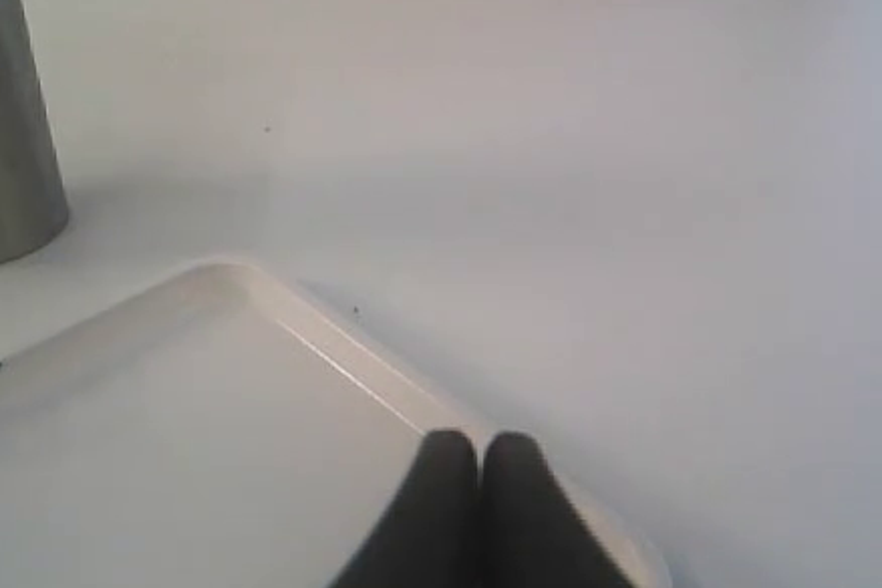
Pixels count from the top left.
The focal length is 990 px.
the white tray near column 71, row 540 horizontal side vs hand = Left
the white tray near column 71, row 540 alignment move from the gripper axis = 122 mm left; 115 mm down
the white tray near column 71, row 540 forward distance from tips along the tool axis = 162 mm
